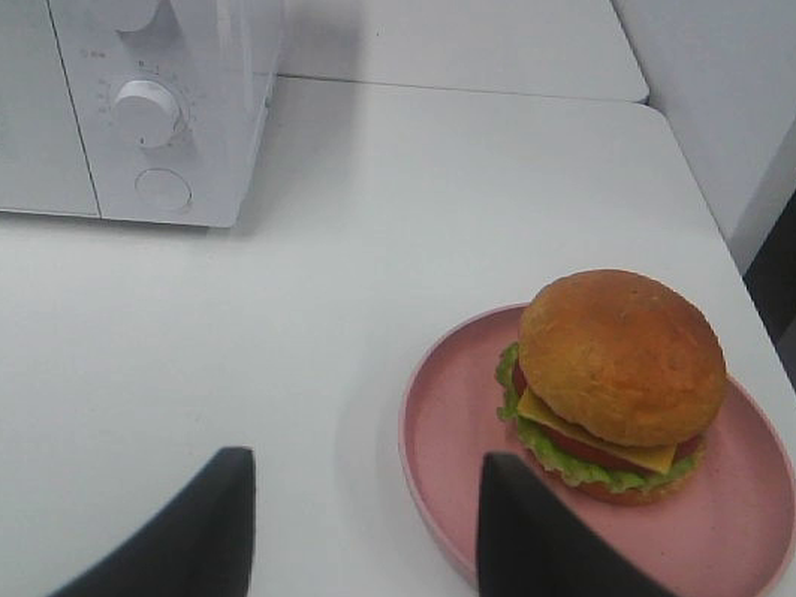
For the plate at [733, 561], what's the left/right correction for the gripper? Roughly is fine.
Right 7 inches
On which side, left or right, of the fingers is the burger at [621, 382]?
Right
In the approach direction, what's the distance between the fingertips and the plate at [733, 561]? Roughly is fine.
8 inches
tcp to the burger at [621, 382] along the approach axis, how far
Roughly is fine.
8 inches
